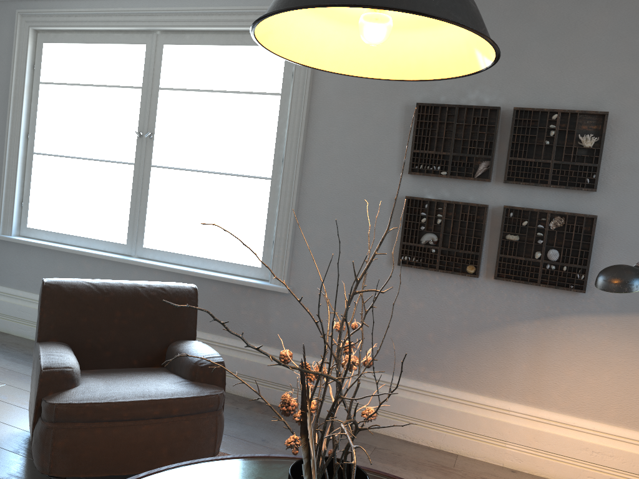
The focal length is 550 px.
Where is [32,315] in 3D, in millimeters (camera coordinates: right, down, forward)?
(-2248, 623, 4339)

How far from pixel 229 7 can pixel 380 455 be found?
2949 mm

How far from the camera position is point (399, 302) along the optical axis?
10.9 feet

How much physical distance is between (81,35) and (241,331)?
102 inches

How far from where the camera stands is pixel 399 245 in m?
3.33

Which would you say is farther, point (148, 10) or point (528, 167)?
point (148, 10)

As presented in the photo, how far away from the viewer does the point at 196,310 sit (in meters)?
3.09

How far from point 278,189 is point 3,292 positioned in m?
2.55

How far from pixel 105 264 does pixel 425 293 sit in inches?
94.1

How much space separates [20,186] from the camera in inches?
176

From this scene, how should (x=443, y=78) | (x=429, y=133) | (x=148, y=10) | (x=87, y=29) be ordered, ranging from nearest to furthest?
1. (x=443, y=78)
2. (x=429, y=133)
3. (x=148, y=10)
4. (x=87, y=29)

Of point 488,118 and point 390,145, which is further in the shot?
point 390,145

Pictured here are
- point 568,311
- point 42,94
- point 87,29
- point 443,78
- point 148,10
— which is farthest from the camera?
point 42,94

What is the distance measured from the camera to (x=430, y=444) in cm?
324

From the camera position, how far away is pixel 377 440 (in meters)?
3.24

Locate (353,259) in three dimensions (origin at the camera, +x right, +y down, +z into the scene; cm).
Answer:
(21, 14, 344)

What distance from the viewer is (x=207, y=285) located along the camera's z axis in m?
3.81

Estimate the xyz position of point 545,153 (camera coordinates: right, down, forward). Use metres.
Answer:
(1.23, -0.45, 3.02)

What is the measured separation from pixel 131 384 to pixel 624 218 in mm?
2586

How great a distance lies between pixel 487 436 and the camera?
312cm

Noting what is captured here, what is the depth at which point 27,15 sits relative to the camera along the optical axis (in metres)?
4.34

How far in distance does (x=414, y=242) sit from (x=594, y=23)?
151 cm
